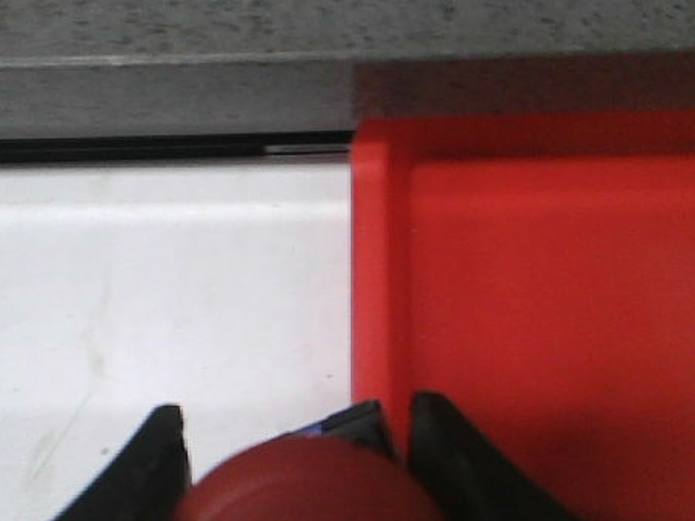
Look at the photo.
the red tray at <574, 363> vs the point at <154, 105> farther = the red tray at <574, 363>
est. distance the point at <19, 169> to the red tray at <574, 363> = 9.7 inches
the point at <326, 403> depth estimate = 11.6 inches
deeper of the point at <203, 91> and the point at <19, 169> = the point at <19, 169>
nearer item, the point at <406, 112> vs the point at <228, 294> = the point at <406, 112>
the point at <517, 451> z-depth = 11.2 inches
